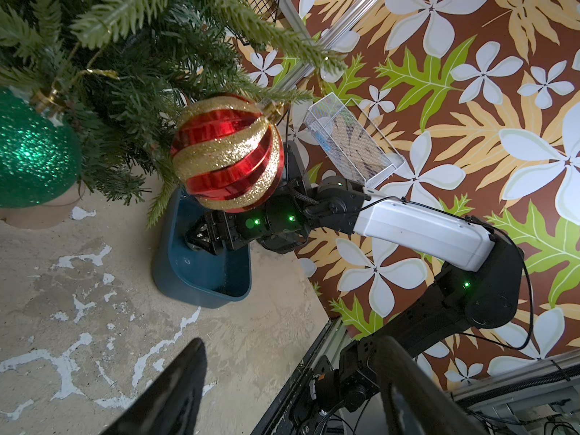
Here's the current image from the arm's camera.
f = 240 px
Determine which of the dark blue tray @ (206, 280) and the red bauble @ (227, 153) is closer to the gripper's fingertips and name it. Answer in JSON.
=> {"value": "red bauble"}
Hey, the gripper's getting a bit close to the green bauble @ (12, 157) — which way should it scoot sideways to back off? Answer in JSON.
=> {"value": "right"}
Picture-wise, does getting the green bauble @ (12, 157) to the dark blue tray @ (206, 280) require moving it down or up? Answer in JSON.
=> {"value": "down"}
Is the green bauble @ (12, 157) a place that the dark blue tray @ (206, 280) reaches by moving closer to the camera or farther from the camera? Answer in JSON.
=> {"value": "closer"}
